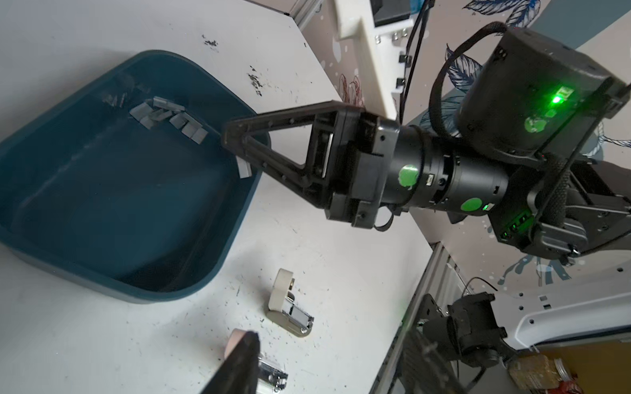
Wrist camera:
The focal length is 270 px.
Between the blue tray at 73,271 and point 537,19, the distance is 73 cm.
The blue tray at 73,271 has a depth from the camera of 18 cm.
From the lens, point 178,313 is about 27 cm away.
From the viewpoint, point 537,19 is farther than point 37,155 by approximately 26 cm.
